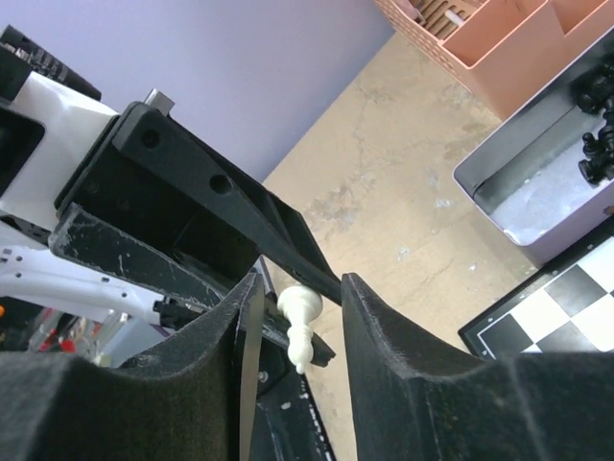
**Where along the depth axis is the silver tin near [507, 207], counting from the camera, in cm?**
39.9 cm

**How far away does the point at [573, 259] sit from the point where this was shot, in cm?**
32.5 cm

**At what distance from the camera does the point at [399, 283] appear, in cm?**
45.2 cm

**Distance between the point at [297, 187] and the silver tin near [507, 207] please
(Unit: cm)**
34.4 cm

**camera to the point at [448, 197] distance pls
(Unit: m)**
0.455 m

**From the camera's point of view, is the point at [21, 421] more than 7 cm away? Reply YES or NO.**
NO

